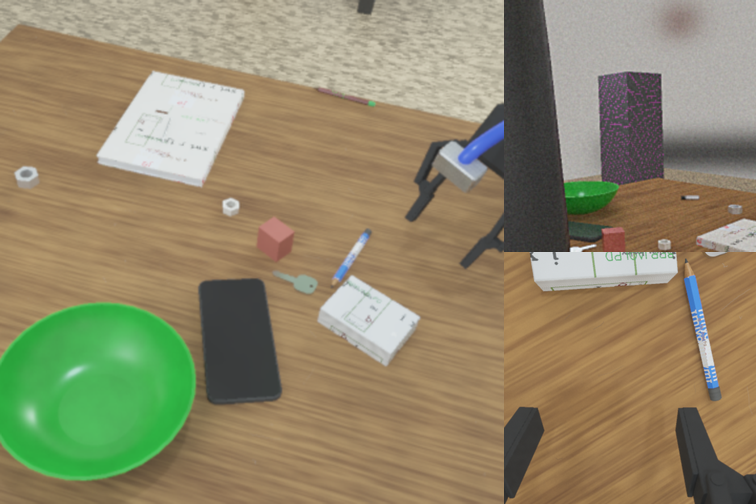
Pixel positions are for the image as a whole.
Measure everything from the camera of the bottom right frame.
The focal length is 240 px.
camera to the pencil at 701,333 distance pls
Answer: 0.176 metres.
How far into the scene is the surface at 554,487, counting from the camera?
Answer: 0.183 metres.
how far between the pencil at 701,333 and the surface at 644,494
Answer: 0.138 metres.
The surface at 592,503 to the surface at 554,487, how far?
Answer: 0.032 metres.
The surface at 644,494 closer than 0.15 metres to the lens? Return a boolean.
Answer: False
